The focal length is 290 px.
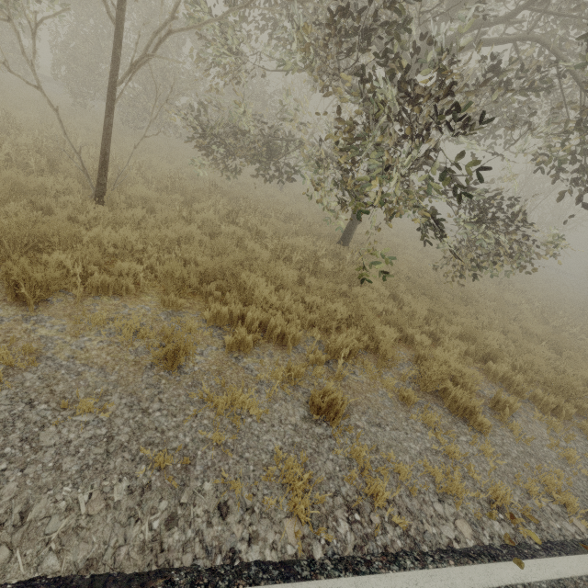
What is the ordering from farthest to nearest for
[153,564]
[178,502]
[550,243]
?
[550,243] → [178,502] → [153,564]

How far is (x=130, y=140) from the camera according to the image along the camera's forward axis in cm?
1391

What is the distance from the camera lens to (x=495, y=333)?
8156mm

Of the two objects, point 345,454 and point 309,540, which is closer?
point 309,540

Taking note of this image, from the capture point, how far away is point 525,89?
5918mm

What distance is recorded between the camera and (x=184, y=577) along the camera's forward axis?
2.05m

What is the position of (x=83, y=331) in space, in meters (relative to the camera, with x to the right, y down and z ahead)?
(-2.64, 0.47, 3.69)

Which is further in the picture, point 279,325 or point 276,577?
point 279,325

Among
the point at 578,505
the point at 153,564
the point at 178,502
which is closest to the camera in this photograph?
the point at 153,564

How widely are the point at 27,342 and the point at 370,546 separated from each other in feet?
13.5

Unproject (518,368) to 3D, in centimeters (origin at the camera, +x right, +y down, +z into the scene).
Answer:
(544, 181, 712)

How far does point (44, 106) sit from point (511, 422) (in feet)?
66.4

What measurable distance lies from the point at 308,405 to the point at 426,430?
74.9 inches

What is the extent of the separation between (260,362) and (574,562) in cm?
416

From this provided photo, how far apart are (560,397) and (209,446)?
7193mm

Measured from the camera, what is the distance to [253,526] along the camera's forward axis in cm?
251

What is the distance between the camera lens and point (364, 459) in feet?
11.3

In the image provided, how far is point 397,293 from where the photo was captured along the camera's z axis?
9031mm

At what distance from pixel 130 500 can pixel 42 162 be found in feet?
26.1

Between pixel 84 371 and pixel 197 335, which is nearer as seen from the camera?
pixel 84 371

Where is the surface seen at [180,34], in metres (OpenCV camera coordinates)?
(-5.72, -13.08, 14.81)

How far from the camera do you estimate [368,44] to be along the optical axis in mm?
4785

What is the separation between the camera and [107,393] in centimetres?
310
